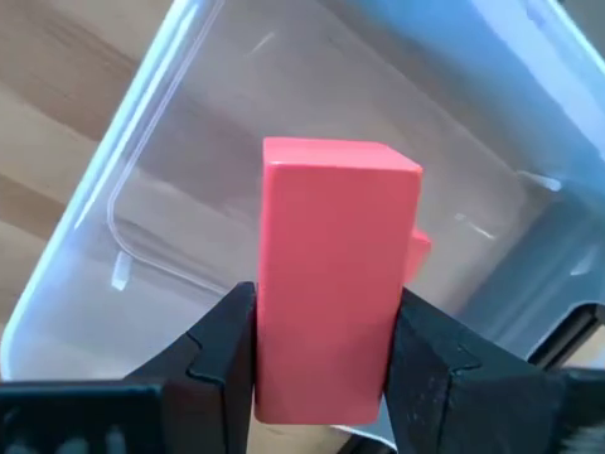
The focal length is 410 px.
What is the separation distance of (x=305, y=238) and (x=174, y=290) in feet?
0.40

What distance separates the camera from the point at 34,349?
16.9cm

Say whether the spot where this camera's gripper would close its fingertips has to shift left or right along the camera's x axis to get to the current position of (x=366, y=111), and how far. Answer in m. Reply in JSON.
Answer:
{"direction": "right", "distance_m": 0.024}

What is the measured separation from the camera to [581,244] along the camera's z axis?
212 mm

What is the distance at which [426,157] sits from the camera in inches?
7.59

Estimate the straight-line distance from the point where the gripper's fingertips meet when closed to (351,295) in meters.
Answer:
0.03

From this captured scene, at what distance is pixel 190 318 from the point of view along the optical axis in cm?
18.8

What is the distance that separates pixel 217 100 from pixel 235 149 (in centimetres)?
2.0

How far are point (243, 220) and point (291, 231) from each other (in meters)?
0.10

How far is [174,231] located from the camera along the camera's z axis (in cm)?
16.8

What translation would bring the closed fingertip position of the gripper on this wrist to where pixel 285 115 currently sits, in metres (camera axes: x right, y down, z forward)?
(-0.010, -0.063, 0.054)

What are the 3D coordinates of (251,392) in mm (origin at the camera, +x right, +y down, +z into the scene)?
(-12, 37, 91)

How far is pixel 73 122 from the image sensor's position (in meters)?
0.14

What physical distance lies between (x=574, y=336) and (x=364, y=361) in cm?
22.8

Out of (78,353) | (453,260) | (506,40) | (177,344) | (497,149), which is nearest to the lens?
(177,344)

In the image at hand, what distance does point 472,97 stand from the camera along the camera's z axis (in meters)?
0.18

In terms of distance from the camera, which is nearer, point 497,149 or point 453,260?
point 497,149

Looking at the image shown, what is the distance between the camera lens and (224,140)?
160mm

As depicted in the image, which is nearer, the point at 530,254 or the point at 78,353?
the point at 78,353

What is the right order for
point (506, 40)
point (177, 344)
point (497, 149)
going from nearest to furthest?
1. point (177, 344)
2. point (506, 40)
3. point (497, 149)

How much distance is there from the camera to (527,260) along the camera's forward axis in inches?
9.04

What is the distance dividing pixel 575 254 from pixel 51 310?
0.813 ft

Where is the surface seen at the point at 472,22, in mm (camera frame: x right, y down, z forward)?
(59, -72, 147)

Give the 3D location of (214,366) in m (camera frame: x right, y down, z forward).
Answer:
(-0.014, 0.022, 0.063)

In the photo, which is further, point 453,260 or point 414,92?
point 453,260

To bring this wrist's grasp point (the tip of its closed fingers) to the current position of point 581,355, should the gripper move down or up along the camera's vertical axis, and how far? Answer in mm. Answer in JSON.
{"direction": "down", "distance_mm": 65}
